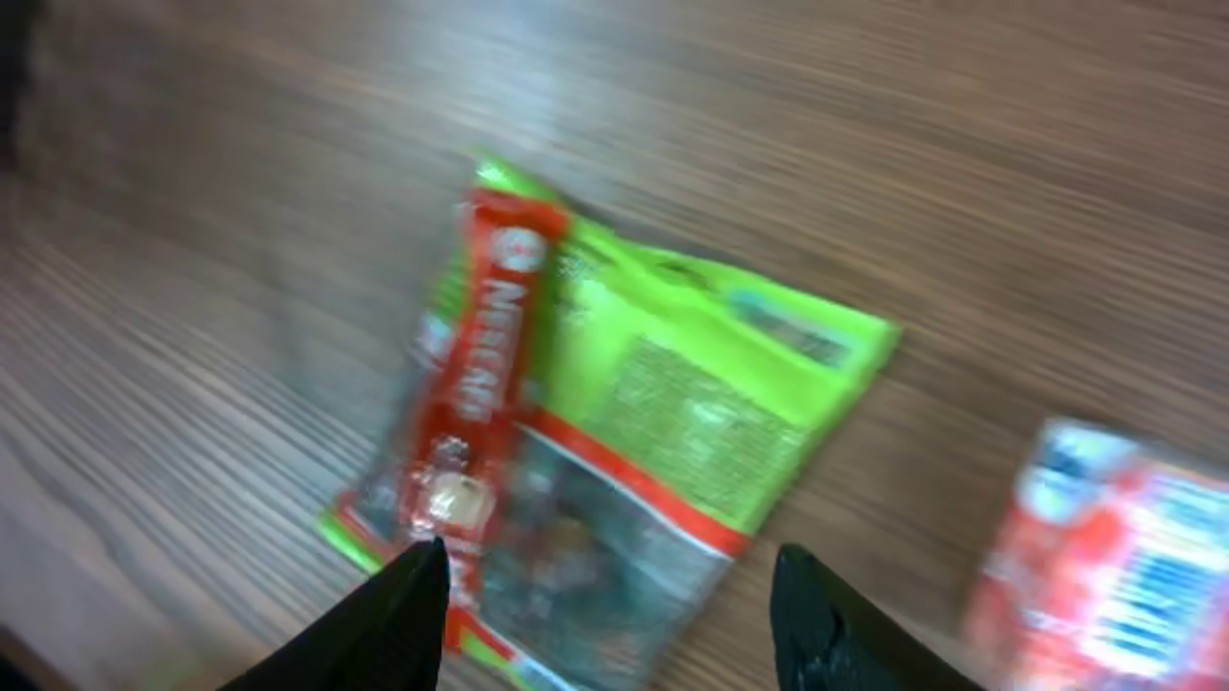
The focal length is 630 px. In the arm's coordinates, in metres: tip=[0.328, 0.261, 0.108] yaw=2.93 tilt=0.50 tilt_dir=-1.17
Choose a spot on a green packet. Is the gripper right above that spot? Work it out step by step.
Green packet: pixel (701, 367)
Spot straight below the gripper: (709, 447)
Gap right in the picture ≈ -0.003 m
Gap up in the picture ≈ 0.025 m
Picture right, in the arm's axes = (cos(yaw), sin(yaw)) = (cos(2.93), sin(2.93)) = (-0.978, 0.210)
Picture up, in the arm's axes = (-sin(yaw), cos(yaw)) = (-0.210, -0.978)
Move = gap right × picture right + gap up × picture up = -0.003 × (-0.978, 0.210) + 0.025 × (-0.210, -0.978) = (-0.002, -0.025) m
Target = tip + move = (0.328, 0.261) + (-0.002, -0.025) = (0.326, 0.236) m
Distance to move = √((-0.002)² + (-0.025)²) = 0.025 m
Lined up (within 0.02 m)? 0.025 ≥ 0.02, so no
